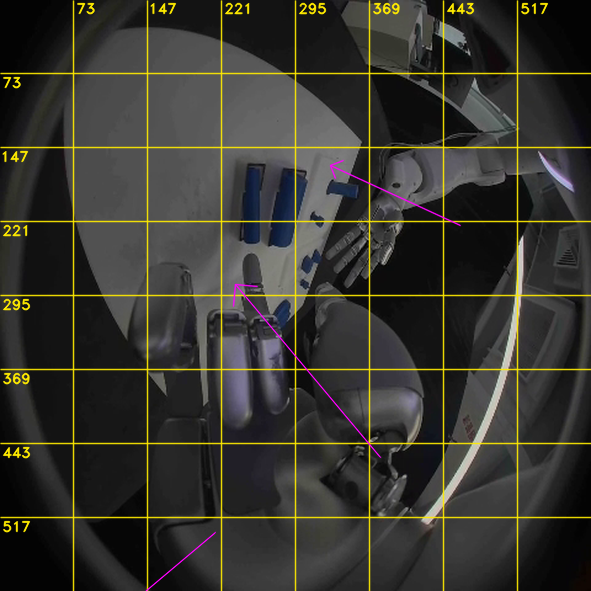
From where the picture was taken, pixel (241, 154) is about 12.1 centimeters away.
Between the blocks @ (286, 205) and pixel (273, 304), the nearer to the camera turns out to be the blocks @ (286, 205).
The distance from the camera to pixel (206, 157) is 9.9 centimeters.
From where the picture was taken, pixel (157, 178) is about 7.8 centimeters away.
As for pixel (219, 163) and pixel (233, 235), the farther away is pixel (233, 235).
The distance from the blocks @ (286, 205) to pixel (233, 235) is 6.2 centimeters.
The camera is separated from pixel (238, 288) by 21.3 centimeters.
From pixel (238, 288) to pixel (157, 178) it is 14.7 centimeters.
